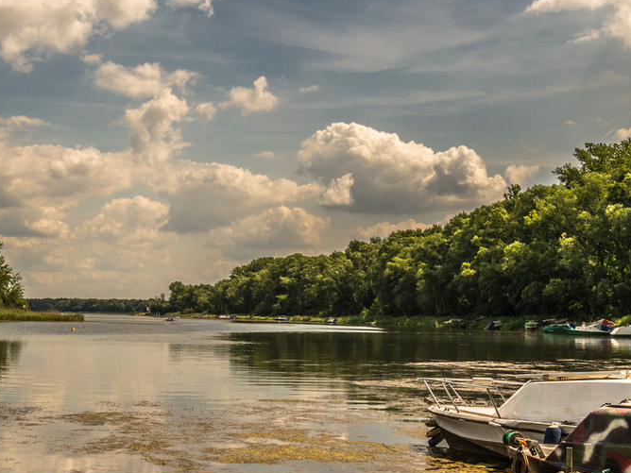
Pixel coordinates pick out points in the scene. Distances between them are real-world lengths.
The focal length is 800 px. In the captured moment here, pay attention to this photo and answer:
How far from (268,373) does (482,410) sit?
811 inches

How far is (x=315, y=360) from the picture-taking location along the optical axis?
49172 mm

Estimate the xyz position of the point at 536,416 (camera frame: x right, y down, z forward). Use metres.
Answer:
(4.45, 3.83, 17.76)

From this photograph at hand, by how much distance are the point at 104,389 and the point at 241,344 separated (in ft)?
140

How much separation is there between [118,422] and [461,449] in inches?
340

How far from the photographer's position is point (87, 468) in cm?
1435

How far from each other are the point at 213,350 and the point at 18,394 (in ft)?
107

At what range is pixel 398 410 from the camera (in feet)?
84.4

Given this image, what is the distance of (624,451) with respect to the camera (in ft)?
41.9

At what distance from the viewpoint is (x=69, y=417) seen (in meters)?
21.1

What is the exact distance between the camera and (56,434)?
18.1 meters

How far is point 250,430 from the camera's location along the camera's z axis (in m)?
20.0

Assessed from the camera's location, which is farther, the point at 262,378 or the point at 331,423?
the point at 262,378

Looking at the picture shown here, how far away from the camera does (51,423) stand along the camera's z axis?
1984cm

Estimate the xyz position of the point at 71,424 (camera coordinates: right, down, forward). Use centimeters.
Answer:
(-635, 494, 1982)

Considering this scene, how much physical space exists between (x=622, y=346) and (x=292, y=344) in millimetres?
25944

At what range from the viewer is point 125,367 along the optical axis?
39.6 metres

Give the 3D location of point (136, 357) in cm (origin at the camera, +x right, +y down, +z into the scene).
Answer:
(-1115, 758, 4832)

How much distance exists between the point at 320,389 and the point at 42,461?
17.5m
